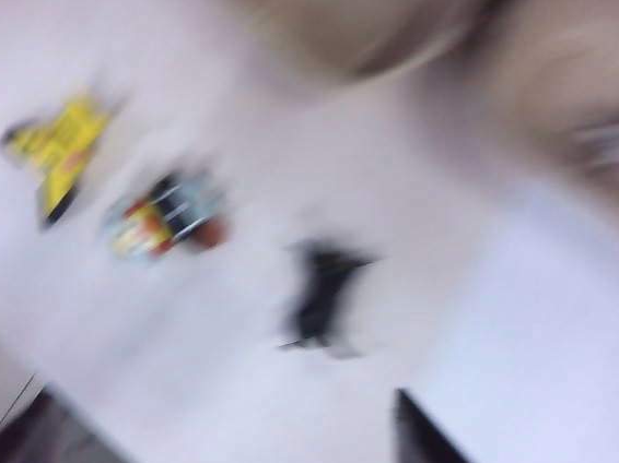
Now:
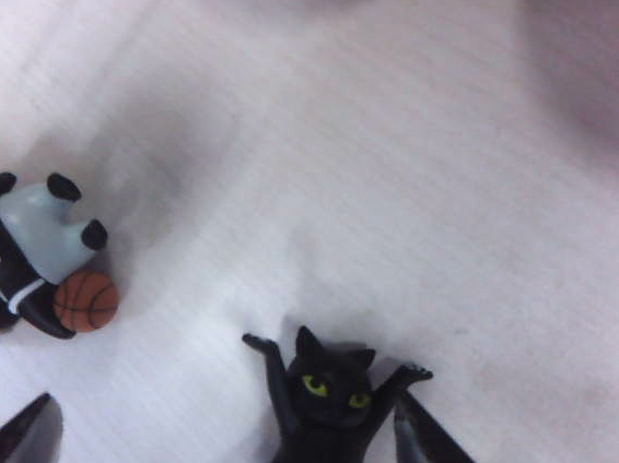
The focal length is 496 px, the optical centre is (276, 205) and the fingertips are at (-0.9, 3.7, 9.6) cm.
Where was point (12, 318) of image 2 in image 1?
[187, 235]
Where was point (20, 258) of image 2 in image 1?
[194, 207]
